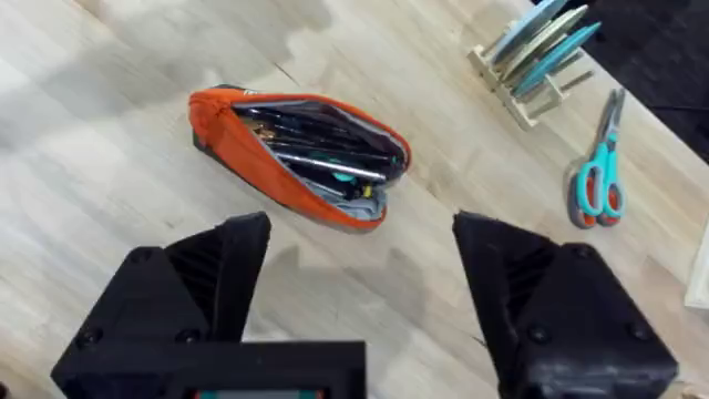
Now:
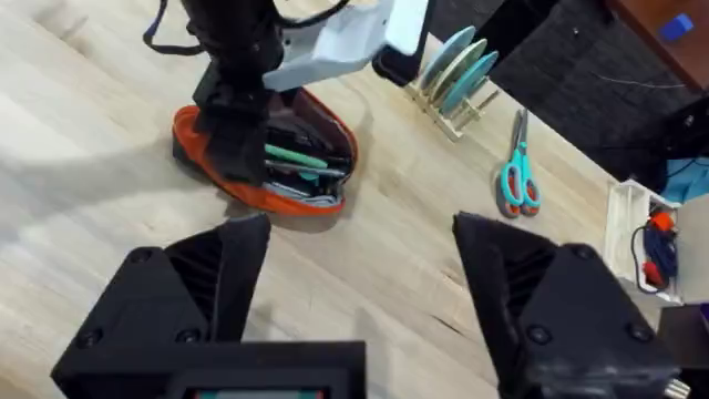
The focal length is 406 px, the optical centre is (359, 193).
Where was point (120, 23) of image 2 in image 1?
out of view
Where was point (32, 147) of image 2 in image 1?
[44, 130]
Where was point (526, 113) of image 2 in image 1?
[623, 93]
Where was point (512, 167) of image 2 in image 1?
[594, 167]
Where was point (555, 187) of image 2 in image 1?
[645, 191]
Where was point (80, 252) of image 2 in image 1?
[95, 248]
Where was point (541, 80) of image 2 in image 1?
[641, 22]
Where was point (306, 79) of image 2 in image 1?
moved
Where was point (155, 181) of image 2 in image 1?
[174, 171]
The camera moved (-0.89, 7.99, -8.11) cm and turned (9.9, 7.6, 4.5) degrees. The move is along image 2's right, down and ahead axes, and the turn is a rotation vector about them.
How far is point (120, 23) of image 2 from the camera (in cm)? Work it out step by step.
In image 1: out of view, so can't triangulate
Depth by eye ≈ 52.4 cm
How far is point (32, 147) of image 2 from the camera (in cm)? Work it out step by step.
In image 1: (44, 130)
Lens distortion: small
Without the rotation = (44, 130) rotated by (-9.9, -7.6, -4.5) degrees = (-52, 227)
Parallax in x = -52 − 32 = -84 px
Pixels from centre = -52 − 359 = -411 px
Depth = (focal length × move right − pixels from centre × move ahead) / parallax = (406 × (-0.89) − (-411) × (-8.11)) / (-84) = (-361.34 − 3333.21) / (-84) = -3694.55 / (-84) = 44.0 cm
